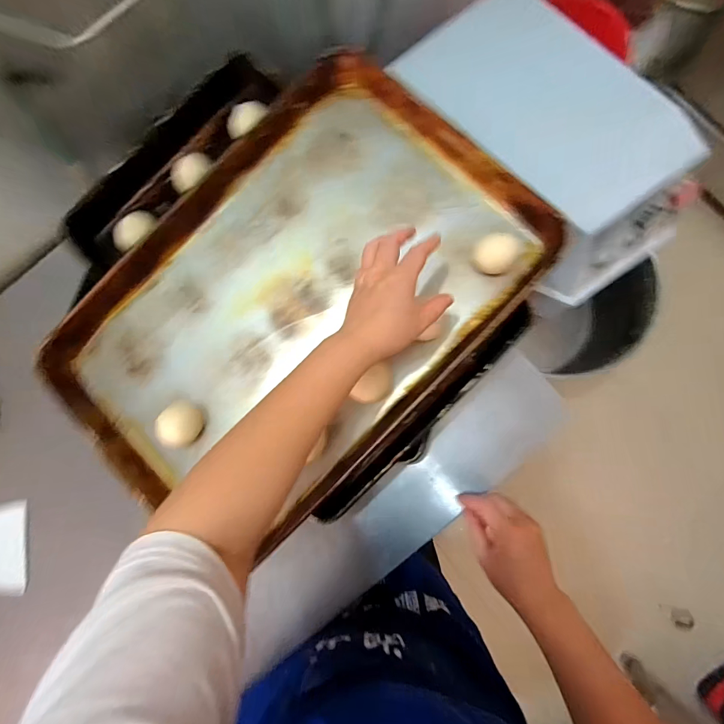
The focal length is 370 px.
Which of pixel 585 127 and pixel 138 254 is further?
pixel 585 127

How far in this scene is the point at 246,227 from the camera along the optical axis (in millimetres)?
512

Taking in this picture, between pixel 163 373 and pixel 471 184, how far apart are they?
0.48 m

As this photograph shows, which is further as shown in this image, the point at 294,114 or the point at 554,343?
the point at 554,343

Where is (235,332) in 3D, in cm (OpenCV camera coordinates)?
(-17.4, -4.1, 50.8)

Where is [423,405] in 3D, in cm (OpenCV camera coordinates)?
(8.7, 6.2, 52.4)

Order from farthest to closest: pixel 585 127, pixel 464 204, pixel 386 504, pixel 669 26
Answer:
pixel 669 26 > pixel 585 127 > pixel 386 504 > pixel 464 204

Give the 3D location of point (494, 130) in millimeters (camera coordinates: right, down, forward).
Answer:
(254, -442, 706)

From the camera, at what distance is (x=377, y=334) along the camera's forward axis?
0.37 meters

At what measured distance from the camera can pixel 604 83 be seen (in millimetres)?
583

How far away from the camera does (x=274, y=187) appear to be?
1.688 ft

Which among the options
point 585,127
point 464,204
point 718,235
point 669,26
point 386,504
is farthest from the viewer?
point 718,235

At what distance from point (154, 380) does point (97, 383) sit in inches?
3.00

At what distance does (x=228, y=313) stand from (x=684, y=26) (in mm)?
1557

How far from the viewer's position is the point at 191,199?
496 mm

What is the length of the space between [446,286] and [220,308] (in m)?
0.31

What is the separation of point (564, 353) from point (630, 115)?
0.66 metres

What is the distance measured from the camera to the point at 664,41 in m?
1.09

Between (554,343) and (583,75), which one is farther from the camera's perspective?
(554,343)

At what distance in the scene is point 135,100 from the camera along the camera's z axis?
605mm

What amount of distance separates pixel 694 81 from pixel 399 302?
152.8 cm

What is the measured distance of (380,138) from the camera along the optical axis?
512mm

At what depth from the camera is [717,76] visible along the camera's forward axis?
1.11 meters
